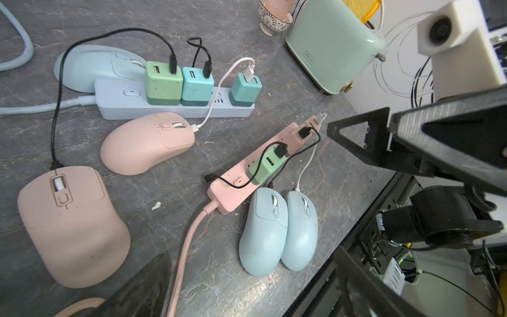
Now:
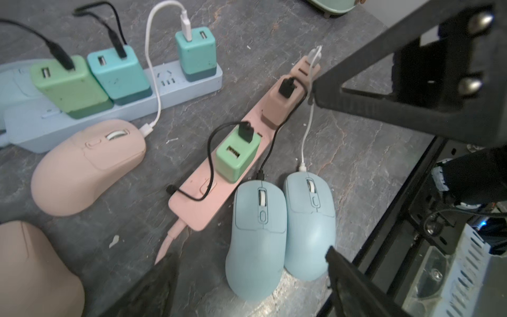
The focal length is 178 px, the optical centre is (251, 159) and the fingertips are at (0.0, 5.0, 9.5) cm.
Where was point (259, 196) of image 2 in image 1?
[272, 199]
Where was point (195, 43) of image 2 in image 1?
[250, 84]
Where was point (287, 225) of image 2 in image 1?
[288, 224]
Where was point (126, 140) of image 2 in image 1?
[184, 132]
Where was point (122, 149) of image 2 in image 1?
[181, 137]
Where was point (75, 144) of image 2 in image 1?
[152, 122]
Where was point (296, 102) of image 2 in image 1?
[310, 143]
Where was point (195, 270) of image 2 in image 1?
[215, 244]
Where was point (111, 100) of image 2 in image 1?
[181, 100]
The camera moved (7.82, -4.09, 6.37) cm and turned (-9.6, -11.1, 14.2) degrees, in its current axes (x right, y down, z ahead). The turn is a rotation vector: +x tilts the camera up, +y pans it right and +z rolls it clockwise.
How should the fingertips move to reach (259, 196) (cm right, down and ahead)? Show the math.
In image 1: (272, 199)
Lens distortion: small
With the camera's turn undone = (272, 199) rotated by (9.6, 11.1, -14.2) degrees = (313, 159)
Shift in x = 313 − 259 = 54 px
Pixels from centre = 313 − 251 = 62 px
Depth = (focal length × move right − pixels from centre × move ahead) ÷ shift = (178 × 7.82 − 62 × 6.37) ÷ 54 = (1391.96 − 394.94) ÷ 54 = 997.02 ÷ 54 = 18.5 cm
Right of the camera ≈ 0.8 cm
Down from the camera ≈ 3.6 cm
From the fingertips = (right, down, depth) − fingertips = (0.8, 3.6, 18.5) − (0.0, 5.0, 9.5) = (0.8, -1.4, 9.0) cm
If I closed now, would that point be between the fingertips? no
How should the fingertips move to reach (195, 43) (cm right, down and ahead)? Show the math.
In image 1: (250, 84)
Lens distortion: small
With the camera's turn undone = (250, 84) rotated by (9.6, 11.1, -14.2) degrees = (262, 44)
Shift in x = 262 − 195 = 67 px
Pixels from centre = 262 − 251 = 11 px
Depth = (focal length × move right − pixels from centre × move ahead) ÷ shift = (178 × 7.82 − 11 × 6.37) ÷ 67 = (1391.96 − 70.07) ÷ 67 = 1321.89 ÷ 67 = 19.7 cm
Right of the camera ≈ -6.2 cm
Down from the camera ≈ -12.0 cm
From the fingertips = (right, down, depth) − fingertips = (-6.2, -12.0, 19.7) − (0.0, 5.0, 9.5) = (-6.2, -17.0, 10.2) cm
If I closed now, would that point be between the fingertips? no
